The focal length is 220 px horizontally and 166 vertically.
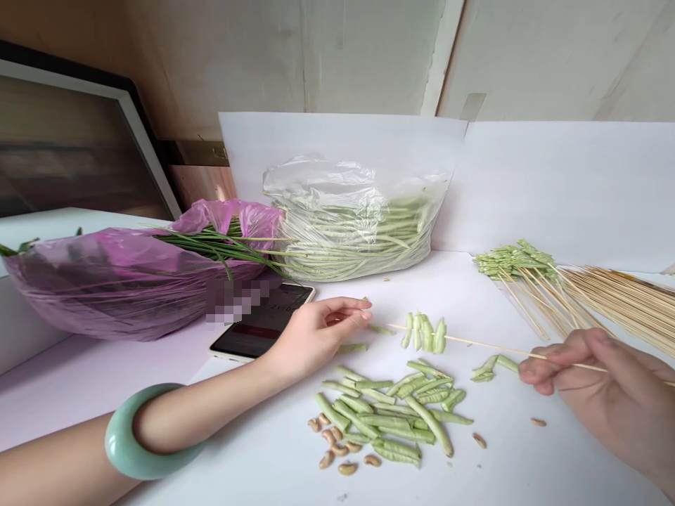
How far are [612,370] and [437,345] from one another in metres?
0.111

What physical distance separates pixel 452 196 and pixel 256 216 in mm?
398

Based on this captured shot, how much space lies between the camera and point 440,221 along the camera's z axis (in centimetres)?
50.2

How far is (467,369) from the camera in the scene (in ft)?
0.801

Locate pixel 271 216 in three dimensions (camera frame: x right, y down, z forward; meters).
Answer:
(-0.104, -0.078, 0.351)

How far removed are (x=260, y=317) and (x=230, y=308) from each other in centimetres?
5.8

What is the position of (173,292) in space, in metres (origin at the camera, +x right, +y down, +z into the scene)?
(-0.181, 0.058, 0.253)

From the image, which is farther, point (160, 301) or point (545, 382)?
point (160, 301)

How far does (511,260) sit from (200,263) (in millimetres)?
489

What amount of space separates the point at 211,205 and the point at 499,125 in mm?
565

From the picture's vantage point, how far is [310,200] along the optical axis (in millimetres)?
385

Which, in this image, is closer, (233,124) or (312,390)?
(312,390)

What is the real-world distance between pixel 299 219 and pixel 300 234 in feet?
0.108

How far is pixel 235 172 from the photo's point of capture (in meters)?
0.538

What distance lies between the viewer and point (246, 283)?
37.1 centimetres

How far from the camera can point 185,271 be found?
0.788 feet

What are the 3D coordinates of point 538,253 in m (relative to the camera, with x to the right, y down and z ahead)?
(0.358, 0.002, 0.373)

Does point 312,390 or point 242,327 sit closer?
point 312,390

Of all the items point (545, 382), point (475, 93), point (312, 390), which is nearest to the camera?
point (545, 382)

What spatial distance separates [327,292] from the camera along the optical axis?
38.3 centimetres

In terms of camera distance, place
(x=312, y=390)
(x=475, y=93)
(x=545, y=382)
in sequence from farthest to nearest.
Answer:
(x=475, y=93) > (x=312, y=390) > (x=545, y=382)

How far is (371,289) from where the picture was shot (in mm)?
395

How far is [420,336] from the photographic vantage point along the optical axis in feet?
0.701
